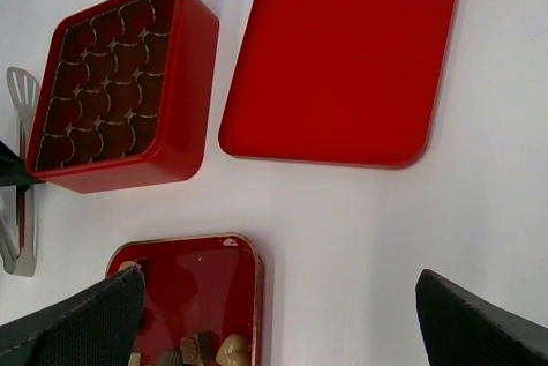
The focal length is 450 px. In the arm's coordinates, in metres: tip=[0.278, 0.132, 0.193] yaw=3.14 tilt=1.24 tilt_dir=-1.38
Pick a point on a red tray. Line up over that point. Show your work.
Red tray: pixel (204, 279)
Spot straight below the gripper: (414, 327)
Offset right in the picture ≈ -0.171 m
Offset up in the picture ≈ 0.046 m
Picture right, in the arm's axes = (cos(yaw), sin(yaw)) = (cos(3.14), sin(3.14)) = (-1.000, 0.002)
Picture up, in the arm's axes = (-sin(yaw), cos(yaw)) = (-0.002, -1.000)
Move = offset right × picture right + offset up × picture up = -0.171 × (-1.000, 0.002) + 0.046 × (-0.002, -1.000) = (0.171, -0.046) m
Goal = tip + move = (0.278, 0.132) + (0.171, -0.046) = (0.449, 0.086) m
Length of the move = √(0.171² + (-0.046)²) = 0.177 m
Lined up before moving (within 0.02 m)? 0.177 ≥ 0.02, so no
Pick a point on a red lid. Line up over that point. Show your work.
Red lid: pixel (337, 74)
Spot straight below the gripper: (414, 327)
Offset right in the picture ≈ -0.042 m
Offset up in the picture ≈ 0.203 m
Picture right, in the arm's axes = (cos(yaw), sin(yaw)) = (cos(3.14), sin(3.14)) = (-1.000, 0.002)
Picture up, in the arm's axes = (-sin(yaw), cos(yaw)) = (-0.002, -1.000)
Move = offset right × picture right + offset up × picture up = -0.042 × (-1.000, 0.002) + 0.203 × (-0.002, -1.000) = (0.042, -0.203) m
Goal = tip + move = (0.278, 0.132) + (0.042, -0.203) = (0.320, -0.071) m
Length of the move = √(0.042² + (-0.203)²) = 0.207 m
Lined up before moving (within 0.02 m)? 0.207 ≥ 0.02, so no
